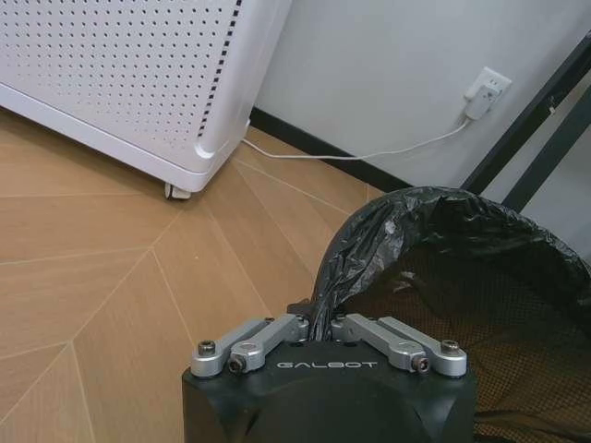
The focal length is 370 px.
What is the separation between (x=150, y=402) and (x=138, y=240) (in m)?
0.273

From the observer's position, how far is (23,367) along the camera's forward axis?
403 mm

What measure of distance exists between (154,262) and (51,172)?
263mm

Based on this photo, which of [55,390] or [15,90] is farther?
[15,90]

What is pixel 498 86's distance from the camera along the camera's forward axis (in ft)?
3.090

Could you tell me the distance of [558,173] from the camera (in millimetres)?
1037

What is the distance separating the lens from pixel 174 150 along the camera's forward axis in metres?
0.622

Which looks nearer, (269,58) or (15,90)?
(15,90)

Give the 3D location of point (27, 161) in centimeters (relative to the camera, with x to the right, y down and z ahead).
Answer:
(-47.4, -11.1, 63.5)

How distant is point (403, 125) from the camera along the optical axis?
1046 millimetres

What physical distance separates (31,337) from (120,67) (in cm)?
40.1

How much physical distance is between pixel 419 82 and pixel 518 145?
0.299 metres

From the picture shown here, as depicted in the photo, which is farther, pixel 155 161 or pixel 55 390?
pixel 155 161

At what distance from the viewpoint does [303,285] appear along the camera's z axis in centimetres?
69.1

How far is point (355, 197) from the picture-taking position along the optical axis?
3.458ft

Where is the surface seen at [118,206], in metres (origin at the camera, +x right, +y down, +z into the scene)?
(-0.317, -0.033, 0.646)

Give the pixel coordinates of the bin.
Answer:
[462,277]

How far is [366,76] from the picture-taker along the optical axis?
99.5cm
